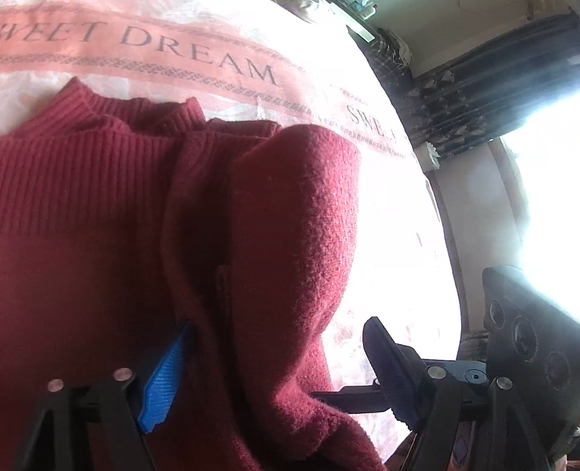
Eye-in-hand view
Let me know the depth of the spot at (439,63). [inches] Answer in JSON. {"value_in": 70.3}
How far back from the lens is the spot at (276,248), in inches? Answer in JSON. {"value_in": 4.2}
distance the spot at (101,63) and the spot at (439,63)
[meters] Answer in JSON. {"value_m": 2.740}
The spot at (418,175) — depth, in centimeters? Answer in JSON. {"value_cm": 60.0}
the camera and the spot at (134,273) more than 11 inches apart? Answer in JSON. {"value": false}
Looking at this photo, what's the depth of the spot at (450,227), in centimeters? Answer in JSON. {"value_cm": 187.3}
